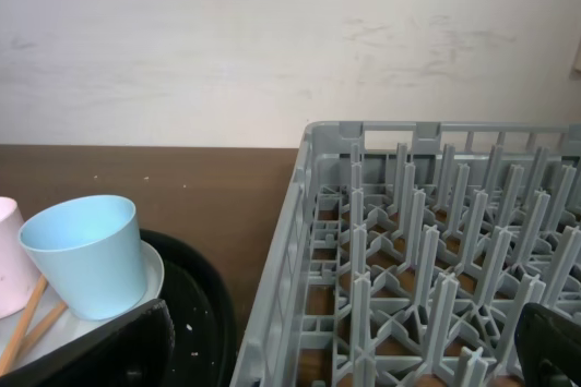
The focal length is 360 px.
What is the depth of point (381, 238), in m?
0.37
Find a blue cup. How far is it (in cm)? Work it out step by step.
Location: (71, 227)
Edge pixels: (74, 199), (91, 318)
Size in the image = sqrt((91 - 74)^2 + (318 - 199)^2) = 120 px
Physical size: about 9.9 cm
Depth = focal length * physical size / size in the image = 360 * 9.9 / 120 = 29.7 cm
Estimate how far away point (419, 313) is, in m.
0.29
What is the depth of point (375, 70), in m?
0.56
